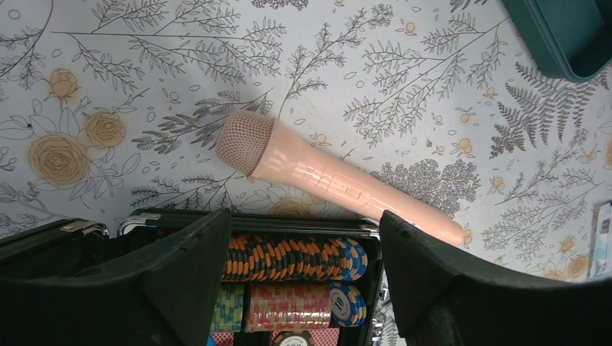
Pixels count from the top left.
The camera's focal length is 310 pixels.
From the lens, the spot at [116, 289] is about 6.1 centimeters away.
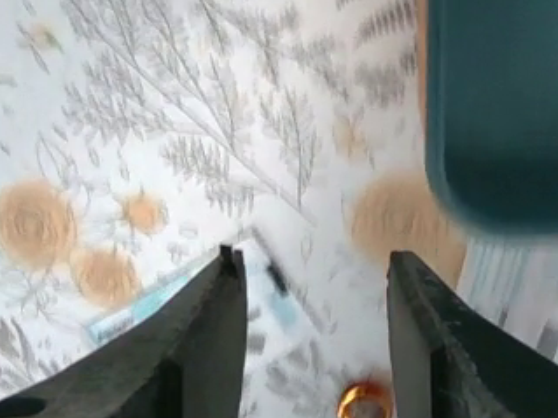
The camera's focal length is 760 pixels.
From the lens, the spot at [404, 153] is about 33.1 centimeters away.
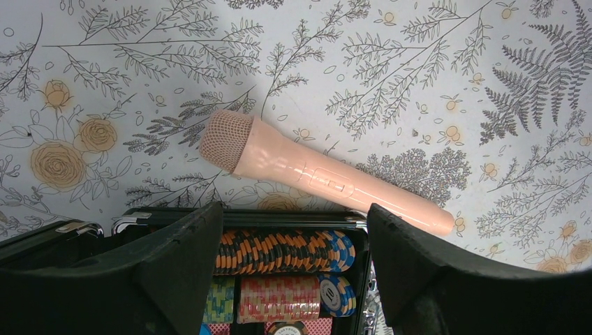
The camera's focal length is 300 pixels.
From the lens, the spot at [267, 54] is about 23.9 centimeters away.
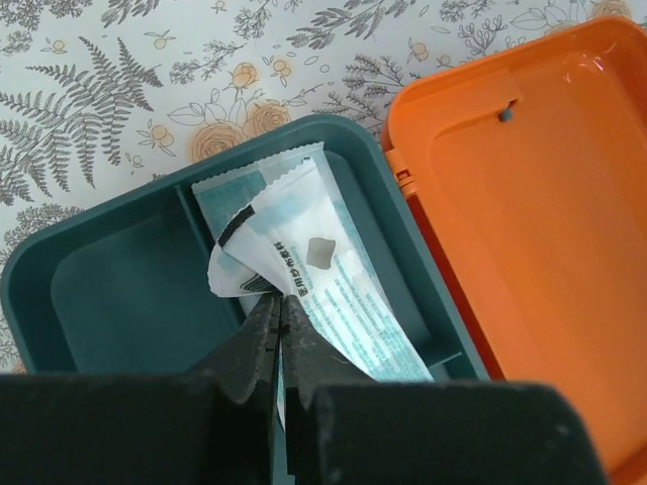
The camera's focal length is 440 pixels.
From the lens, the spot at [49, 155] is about 28.8 centimeters away.
